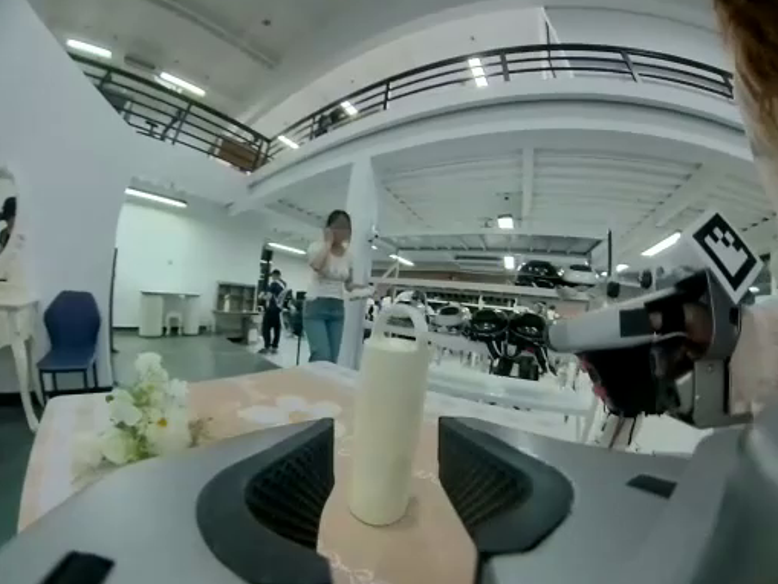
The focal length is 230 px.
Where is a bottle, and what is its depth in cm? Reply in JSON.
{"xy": [384, 430], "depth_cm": 17.7}
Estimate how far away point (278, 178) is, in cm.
289.4
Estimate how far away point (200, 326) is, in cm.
383.9
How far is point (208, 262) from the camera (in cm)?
388.4
